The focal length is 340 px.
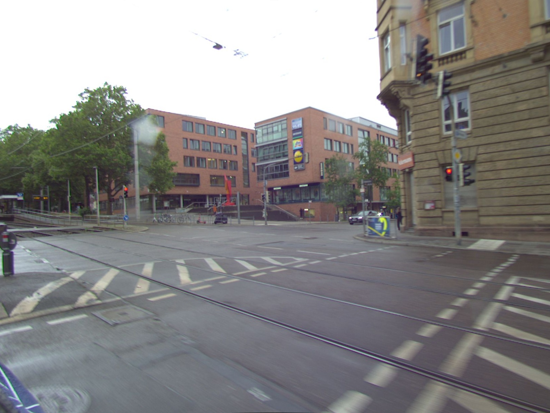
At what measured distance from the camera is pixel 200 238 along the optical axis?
20.7 meters

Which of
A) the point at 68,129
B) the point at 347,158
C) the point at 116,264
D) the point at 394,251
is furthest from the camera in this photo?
the point at 347,158

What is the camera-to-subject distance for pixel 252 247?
15341 millimetres

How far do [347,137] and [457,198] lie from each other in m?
48.8

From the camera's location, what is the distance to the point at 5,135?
229 ft

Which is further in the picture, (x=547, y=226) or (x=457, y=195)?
(x=457, y=195)

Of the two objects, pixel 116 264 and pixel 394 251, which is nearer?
pixel 116 264

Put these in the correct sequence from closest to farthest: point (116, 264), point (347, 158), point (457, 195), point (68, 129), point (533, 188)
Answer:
1. point (116, 264)
2. point (533, 188)
3. point (457, 195)
4. point (68, 129)
5. point (347, 158)

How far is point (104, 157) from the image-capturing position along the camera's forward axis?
4084 centimetres

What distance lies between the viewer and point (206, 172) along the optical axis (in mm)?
67597

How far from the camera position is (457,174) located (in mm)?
13545

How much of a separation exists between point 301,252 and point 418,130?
898 cm

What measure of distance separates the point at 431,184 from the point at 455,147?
3.25m

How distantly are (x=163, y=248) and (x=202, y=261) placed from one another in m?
5.33

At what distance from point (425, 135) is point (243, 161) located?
61055 millimetres

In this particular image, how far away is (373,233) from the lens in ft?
55.5

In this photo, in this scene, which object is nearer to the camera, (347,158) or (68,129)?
(68,129)

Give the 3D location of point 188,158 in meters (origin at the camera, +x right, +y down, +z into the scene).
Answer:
(-16.24, -8.85, 64.77)

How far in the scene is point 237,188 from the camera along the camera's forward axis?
7327 cm

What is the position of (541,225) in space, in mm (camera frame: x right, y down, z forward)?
(10635, 737, 13659)

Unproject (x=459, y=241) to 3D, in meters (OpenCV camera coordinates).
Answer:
(7.28, 1.32, 13.49)

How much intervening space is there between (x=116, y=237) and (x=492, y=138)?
72.9 ft

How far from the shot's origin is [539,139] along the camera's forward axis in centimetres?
1360
